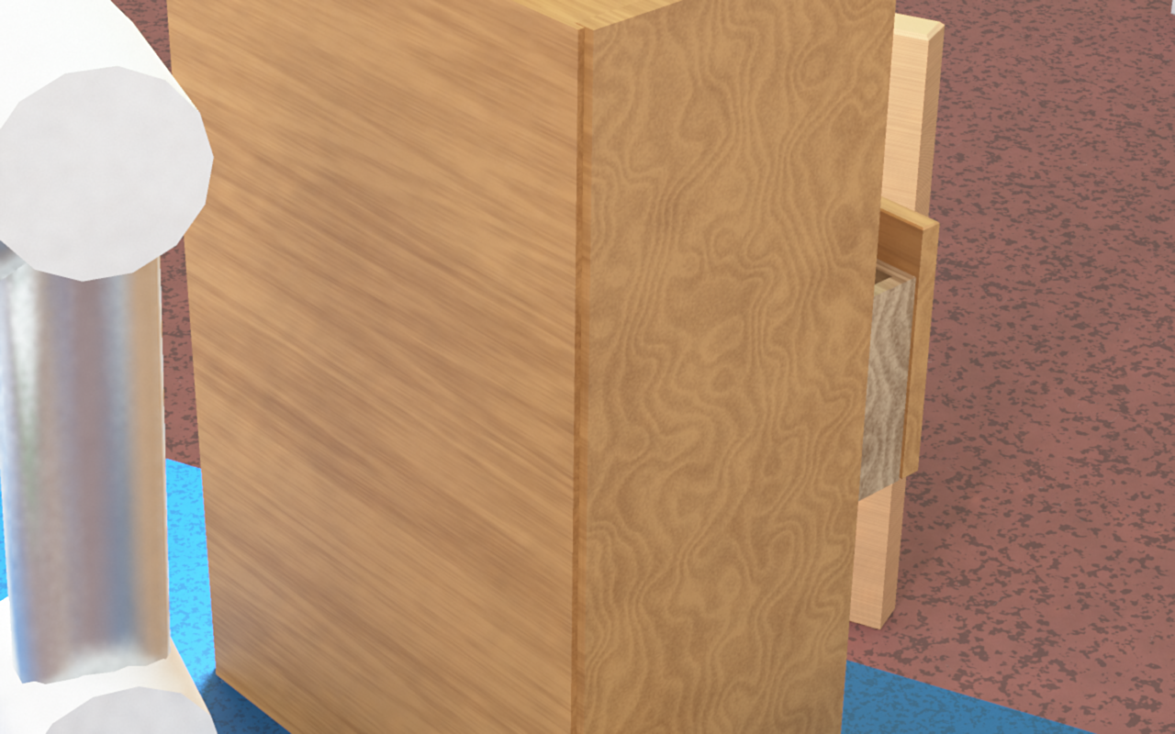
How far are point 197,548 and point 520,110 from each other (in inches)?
22.68

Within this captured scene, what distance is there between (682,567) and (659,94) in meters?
0.245

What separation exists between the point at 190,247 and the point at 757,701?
36.5 centimetres

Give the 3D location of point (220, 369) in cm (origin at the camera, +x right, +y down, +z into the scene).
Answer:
(-18.8, 0.1, 134.3)

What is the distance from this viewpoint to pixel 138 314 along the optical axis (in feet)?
3.669

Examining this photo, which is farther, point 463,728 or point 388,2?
point 463,728

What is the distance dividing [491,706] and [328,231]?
0.786ft

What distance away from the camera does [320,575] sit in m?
1.335

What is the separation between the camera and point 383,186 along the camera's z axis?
46.22 inches

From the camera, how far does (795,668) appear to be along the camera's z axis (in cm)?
130.3

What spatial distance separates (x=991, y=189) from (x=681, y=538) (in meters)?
2.522

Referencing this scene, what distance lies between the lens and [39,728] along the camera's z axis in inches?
46.47

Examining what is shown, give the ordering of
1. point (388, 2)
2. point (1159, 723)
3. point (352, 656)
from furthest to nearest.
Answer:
point (1159, 723) > point (352, 656) > point (388, 2)

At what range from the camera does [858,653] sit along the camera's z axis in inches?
106.17

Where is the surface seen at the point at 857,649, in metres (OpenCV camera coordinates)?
(0.279, 0.291, 2.704)

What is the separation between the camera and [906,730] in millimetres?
1426

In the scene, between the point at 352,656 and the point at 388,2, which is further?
the point at 352,656

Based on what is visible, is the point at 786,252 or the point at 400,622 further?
the point at 400,622

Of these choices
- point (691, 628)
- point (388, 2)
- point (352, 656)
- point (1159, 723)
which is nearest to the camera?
point (388, 2)

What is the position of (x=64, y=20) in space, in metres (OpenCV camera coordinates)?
(-0.215, -0.142, 1.077)

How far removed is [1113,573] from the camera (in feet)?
9.279

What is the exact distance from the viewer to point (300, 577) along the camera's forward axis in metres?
1.352

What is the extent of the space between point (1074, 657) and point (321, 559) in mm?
1521
